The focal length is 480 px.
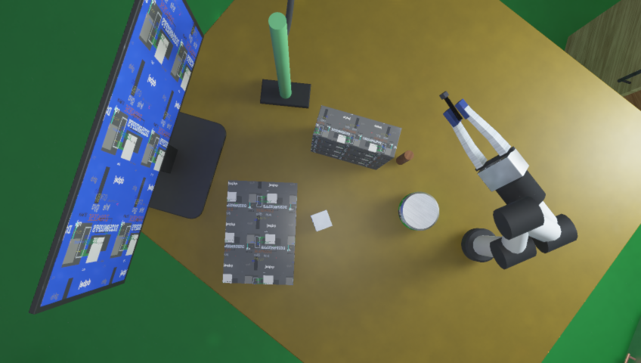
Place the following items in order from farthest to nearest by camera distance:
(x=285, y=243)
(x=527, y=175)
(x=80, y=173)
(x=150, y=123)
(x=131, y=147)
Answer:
(x=285, y=243)
(x=527, y=175)
(x=150, y=123)
(x=131, y=147)
(x=80, y=173)

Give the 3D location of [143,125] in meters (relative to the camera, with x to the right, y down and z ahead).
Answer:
(-0.291, -0.092, 0.793)

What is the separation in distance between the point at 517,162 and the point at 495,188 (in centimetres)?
6.5

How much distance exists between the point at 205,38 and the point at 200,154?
0.266 metres

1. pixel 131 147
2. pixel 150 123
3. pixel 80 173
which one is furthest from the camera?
pixel 150 123

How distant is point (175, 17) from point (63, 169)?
134.9 centimetres

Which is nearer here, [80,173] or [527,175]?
[80,173]

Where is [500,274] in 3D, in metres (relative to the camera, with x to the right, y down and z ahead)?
(0.401, 0.207, 1.078)

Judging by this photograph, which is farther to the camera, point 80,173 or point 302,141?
point 302,141

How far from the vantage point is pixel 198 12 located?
1.961 m

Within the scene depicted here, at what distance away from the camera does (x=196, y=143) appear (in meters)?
1.064

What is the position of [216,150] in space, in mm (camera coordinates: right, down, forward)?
(-229, -69, 1064)

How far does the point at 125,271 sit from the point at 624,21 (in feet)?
5.609

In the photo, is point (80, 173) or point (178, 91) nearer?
point (80, 173)

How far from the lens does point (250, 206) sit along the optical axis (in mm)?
1038

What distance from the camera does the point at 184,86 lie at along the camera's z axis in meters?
0.943

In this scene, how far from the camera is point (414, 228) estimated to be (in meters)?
1.045

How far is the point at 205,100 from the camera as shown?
108.3 cm

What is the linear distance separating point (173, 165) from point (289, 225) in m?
0.286

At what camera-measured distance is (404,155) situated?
1.001 metres

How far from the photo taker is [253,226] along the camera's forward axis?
1035 millimetres

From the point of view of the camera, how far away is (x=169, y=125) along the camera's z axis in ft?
3.034

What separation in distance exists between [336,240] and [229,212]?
0.242m
